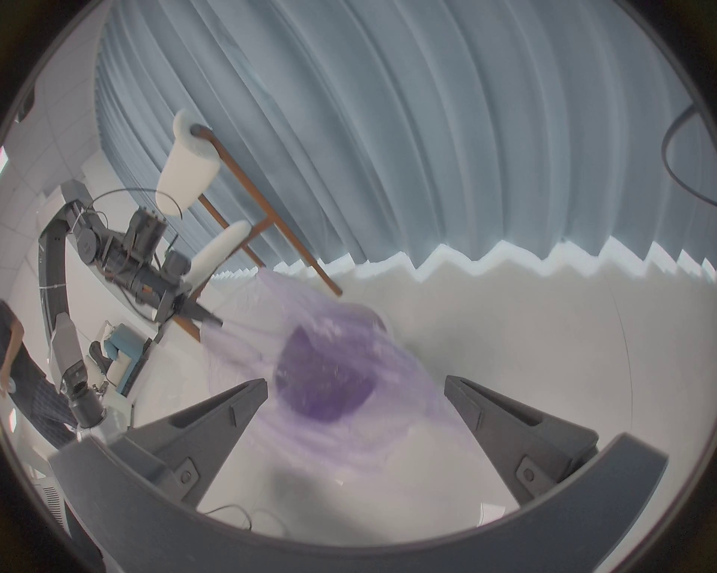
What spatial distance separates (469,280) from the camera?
53.7cm

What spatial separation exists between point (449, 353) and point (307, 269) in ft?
2.755

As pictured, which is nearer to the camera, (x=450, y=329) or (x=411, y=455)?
(x=411, y=455)

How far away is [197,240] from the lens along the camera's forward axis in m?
1.321

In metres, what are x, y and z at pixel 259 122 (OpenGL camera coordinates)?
(-0.325, 0.544, -0.473)

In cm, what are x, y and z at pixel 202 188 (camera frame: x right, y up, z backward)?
(-54.0, 34.1, -50.9)

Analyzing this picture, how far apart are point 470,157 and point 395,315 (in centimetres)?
46.8

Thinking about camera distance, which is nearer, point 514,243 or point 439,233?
point 514,243

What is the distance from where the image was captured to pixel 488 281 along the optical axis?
503mm

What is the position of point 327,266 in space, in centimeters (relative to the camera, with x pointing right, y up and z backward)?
(-15.4, 10.4, -95.5)

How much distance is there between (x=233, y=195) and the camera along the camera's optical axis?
0.781m

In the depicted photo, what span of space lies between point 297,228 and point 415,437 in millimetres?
851

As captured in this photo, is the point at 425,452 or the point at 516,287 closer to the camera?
the point at 425,452

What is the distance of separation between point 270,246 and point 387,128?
2.784 ft

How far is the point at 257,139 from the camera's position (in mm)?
514

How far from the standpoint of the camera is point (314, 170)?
53.0 centimetres

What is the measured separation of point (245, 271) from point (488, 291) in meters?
1.693

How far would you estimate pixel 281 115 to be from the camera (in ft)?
1.351

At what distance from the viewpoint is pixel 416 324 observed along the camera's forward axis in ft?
1.734

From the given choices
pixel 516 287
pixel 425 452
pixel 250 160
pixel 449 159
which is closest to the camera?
pixel 425 452

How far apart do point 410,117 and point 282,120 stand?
14.02 inches

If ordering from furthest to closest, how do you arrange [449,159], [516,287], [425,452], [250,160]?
[250,160] > [516,287] > [449,159] > [425,452]

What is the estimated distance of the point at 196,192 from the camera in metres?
0.508
